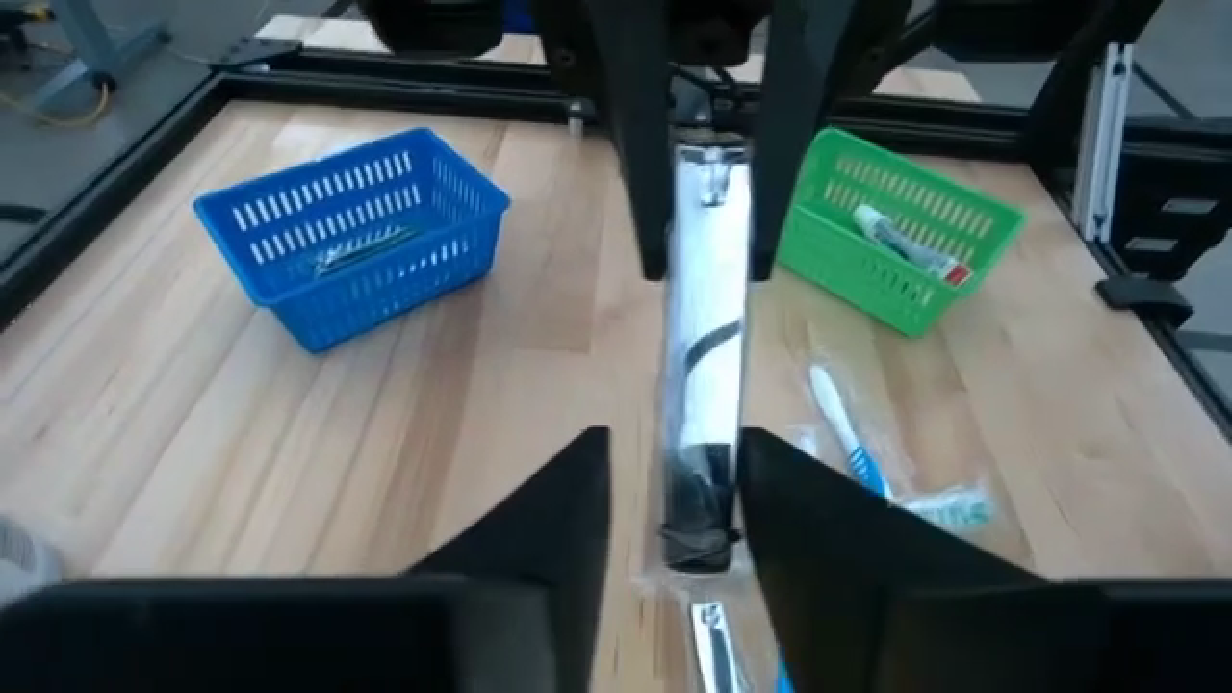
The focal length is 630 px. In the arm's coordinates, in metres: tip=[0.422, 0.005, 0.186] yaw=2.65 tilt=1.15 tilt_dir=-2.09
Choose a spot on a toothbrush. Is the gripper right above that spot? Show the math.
Toothbrush: pixel (819, 382)
Going straight down, the gripper lands at: (678, 460)
Error right in the picture ≈ 0.117 m
Error up in the picture ≈ 0.188 m
Picture right, in the arm's axes = (cos(yaw), sin(yaw)) = (cos(2.65), sin(2.65)) = (-0.882, 0.472)
Picture up, in the arm's axes = (-sin(yaw), cos(yaw)) = (-0.472, -0.882)
Move = error right · picture right + error up · picture up = 0.117 · (-0.882, 0.472) + 0.188 · (-0.472, -0.882) = (-0.192, -0.111) m
New position = tip + move = (0.422, 0.005) + (-0.192, -0.111) = (0.230, -0.106) m
Distance to move = √((-0.192)² + (-0.111)²) = 0.222 m
Lined up (within 0.02 m)? 0.222 ≥ 0.02, so no
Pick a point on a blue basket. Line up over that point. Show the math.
Blue basket: pixel (353, 233)
Going straight down, the gripper lands at: (678, 460)
Error right in the picture ≈ -0.187 m
Error up in the picture ≈ 0.300 m
Picture right, in the arm's axes = (cos(yaw), sin(yaw)) = (cos(2.65), sin(2.65)) = (-0.882, 0.472)
Picture up, in the arm's axes = (-sin(yaw), cos(yaw)) = (-0.472, -0.882)
Move = error right · picture right + error up · picture up = -0.187 · (-0.882, 0.472) + 0.300 · (-0.472, -0.882) = (0.023, -0.353) m
New position = tip + move = (0.422, 0.005) + (0.023, -0.353) = (0.445, -0.348) m
Distance to move = √(0.023² + (-0.353)²) = 0.354 m
Lined up to begin with (within 0.02 m)? 0.354 ≥ 0.02, so no
